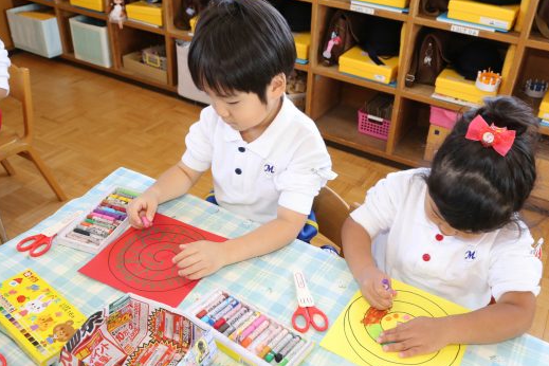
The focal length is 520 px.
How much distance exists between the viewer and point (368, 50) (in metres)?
2.45

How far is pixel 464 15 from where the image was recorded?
208cm

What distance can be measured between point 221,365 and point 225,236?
1.06 feet

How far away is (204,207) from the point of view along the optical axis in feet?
3.87

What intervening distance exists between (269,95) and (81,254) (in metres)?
0.50

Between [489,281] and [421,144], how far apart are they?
1.68 meters

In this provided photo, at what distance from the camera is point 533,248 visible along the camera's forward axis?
1011mm

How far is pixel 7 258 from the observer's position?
1.01m

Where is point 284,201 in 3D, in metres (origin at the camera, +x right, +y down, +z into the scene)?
(0.02, 0.04, 1.15)

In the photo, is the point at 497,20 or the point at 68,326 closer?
the point at 68,326

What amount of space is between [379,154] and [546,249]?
2.89ft

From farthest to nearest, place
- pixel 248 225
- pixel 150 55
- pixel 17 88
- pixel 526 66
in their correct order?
pixel 150 55 → pixel 526 66 → pixel 17 88 → pixel 248 225

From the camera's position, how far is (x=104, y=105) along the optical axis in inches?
124

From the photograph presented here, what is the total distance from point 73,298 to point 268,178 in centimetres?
53

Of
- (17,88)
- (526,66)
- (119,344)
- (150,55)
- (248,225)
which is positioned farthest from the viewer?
(150,55)

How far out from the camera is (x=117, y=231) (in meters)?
1.07

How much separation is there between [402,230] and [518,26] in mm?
1363

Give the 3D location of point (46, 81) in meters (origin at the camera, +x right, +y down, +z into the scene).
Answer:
(-1.47, -0.65, 3.39)

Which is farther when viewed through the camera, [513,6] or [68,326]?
[513,6]

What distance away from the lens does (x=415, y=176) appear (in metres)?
1.10

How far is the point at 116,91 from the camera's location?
331 cm

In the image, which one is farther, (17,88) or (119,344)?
(17,88)

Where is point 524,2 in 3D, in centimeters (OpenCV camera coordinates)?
(97, -70, 198)
